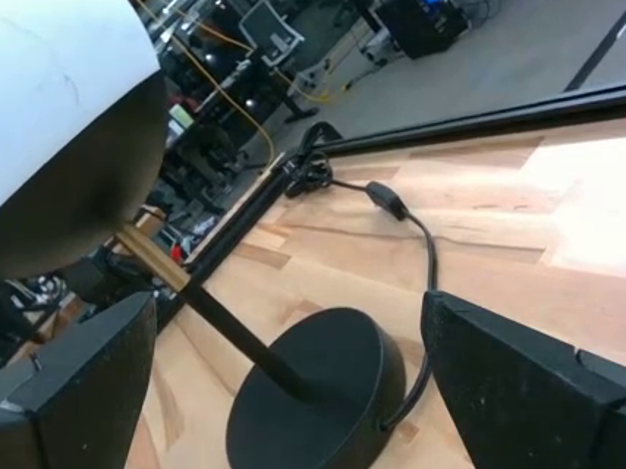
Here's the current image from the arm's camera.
farther from camera (the spot at column 422, row 31 vs the spot at column 332, row 24): the spot at column 332, row 24
the spot at column 625, row 419 depth: 7 cm
nearer to lens (the spot at column 313, row 98 / the spot at column 378, row 436): the spot at column 378, row 436
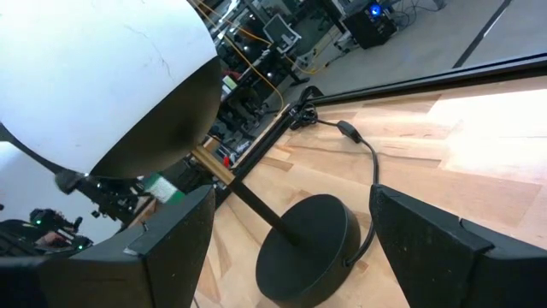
farther from camera (the spot at column 131, row 99 vs the spot at column 256, row 50): the spot at column 256, row 50
the spot at column 329, row 148 depth: 53 cm
nearer to lens (the spot at column 263, row 116 / the spot at column 420, row 25): the spot at column 420, row 25
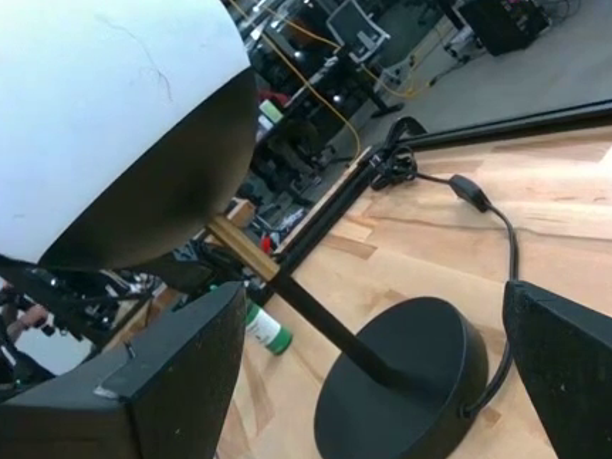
farther from camera (the spot at column 466, row 236 vs the spot at column 195, row 100): the spot at column 466, row 236
the spot at column 271, row 205 depth: 426 cm
nearer to lens (the spot at column 344, row 239 / the spot at column 459, row 458): the spot at column 459, row 458
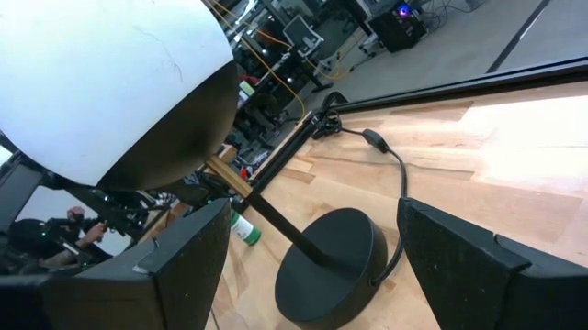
farther from camera (the spot at column 332, row 13 vs the spot at column 507, row 316): the spot at column 332, row 13
the spot at column 514, row 101 depth: 34 cm
nearer to lens (the spot at column 507, row 258 / the spot at column 385, row 117): the spot at column 507, row 258
